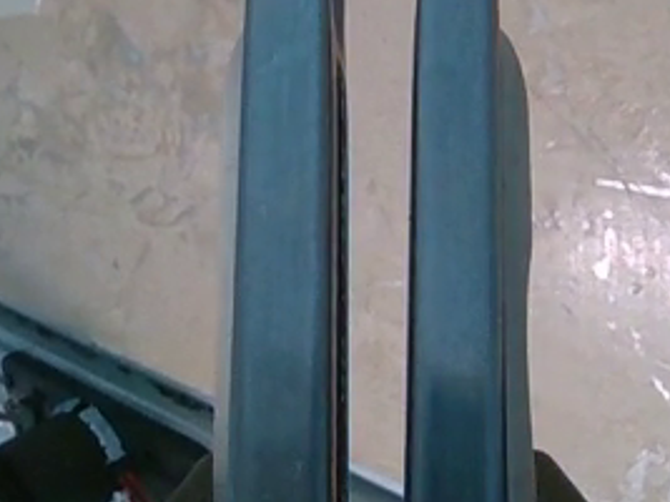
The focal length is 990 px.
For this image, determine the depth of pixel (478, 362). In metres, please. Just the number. 0.078
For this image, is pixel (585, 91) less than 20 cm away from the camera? no
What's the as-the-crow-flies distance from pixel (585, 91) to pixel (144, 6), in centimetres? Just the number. 22.3
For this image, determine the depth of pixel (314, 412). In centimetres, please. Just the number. 7.8
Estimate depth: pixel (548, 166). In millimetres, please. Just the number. 328
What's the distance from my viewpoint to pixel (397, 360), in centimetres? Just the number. 41.1
